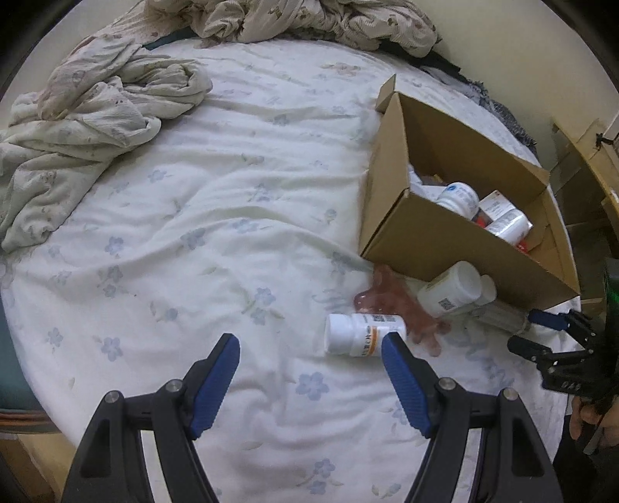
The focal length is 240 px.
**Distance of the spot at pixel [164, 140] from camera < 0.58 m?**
Yes

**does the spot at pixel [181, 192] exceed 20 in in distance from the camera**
No

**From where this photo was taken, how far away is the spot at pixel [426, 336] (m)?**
0.194 m

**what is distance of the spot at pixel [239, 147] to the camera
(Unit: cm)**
25.7 cm

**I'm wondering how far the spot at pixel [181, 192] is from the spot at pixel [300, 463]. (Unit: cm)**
27.4 cm

